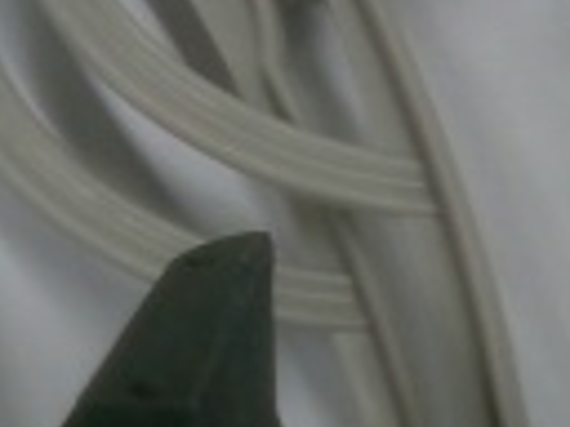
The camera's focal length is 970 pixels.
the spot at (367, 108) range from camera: 14.2 centimetres
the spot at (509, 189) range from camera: 15.8 centimetres
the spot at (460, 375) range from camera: 13.7 centimetres
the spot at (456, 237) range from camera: 13.6 centimetres
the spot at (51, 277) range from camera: 15.7 centimetres
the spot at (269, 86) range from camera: 15.4 centimetres
